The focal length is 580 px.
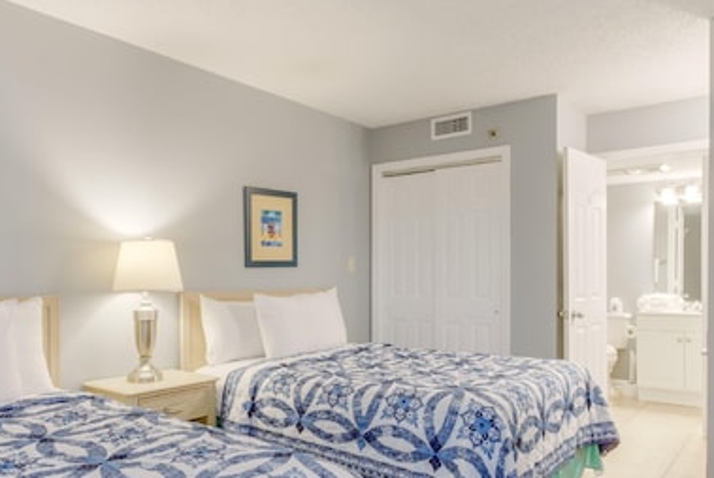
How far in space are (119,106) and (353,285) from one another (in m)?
2.44

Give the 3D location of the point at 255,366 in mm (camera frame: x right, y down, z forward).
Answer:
(-581, 734, 3346)

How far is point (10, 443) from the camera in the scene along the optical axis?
1838 millimetres

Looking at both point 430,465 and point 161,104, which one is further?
point 161,104

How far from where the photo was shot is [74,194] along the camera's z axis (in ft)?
10.3

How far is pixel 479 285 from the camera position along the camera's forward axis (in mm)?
4608

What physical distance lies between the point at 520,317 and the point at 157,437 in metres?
3.14

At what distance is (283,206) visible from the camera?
172 inches

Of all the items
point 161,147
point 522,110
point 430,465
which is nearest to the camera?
point 430,465

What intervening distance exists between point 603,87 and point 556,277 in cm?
138

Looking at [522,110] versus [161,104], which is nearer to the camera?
[161,104]

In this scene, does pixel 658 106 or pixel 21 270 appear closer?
pixel 21 270

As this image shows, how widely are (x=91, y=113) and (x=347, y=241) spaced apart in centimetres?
236

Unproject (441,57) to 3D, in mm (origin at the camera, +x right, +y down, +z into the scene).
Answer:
(520, -1103, 3558)

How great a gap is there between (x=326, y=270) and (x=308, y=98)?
4.50ft

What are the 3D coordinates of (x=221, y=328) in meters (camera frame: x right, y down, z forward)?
(-0.83, 0.55, 3.58)

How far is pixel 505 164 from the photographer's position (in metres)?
4.50

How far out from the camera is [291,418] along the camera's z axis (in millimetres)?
2917

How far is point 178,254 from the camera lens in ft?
12.0

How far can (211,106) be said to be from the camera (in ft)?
12.8

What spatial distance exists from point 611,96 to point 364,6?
91.4 inches

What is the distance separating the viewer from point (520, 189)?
4.43 meters

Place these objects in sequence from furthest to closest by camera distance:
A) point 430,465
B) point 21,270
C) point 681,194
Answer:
1. point 681,194
2. point 21,270
3. point 430,465
